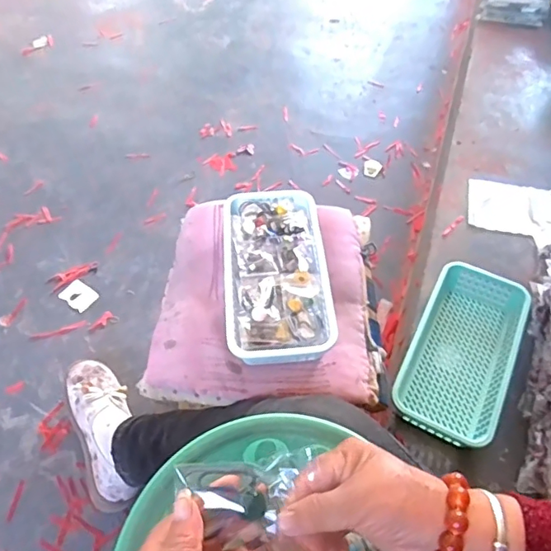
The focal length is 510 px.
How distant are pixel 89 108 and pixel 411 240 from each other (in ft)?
3.021

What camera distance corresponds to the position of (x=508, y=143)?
104.2 cm

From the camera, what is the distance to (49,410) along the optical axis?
868 millimetres

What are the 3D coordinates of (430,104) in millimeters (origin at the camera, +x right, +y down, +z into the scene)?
(439, -486, 1447)

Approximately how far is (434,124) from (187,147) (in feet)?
2.218

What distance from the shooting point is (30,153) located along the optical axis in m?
1.257

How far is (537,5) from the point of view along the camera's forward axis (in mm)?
1329

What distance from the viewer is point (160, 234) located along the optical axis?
43.86 inches

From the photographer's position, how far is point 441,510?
12.64 inches

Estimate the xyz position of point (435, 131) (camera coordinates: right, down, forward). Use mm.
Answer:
(437, -392, 1388)

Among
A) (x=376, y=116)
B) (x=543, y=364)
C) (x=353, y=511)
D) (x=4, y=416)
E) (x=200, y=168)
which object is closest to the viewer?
(x=353, y=511)

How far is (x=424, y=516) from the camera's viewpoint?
1.045 ft

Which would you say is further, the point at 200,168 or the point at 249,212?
the point at 200,168

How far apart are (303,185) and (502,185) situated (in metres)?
0.454

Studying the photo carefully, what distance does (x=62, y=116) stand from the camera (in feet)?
4.409

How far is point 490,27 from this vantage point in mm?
1345

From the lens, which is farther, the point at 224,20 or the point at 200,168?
the point at 224,20

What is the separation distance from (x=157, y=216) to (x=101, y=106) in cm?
45.7

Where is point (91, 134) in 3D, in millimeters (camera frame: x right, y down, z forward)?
(-478, -367, 1321)

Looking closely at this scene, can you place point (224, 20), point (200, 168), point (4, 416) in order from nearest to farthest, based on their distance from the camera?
1. point (4, 416)
2. point (200, 168)
3. point (224, 20)

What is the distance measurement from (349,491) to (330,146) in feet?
3.604

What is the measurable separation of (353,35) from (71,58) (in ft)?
2.939

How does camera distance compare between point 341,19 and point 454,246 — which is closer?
point 454,246
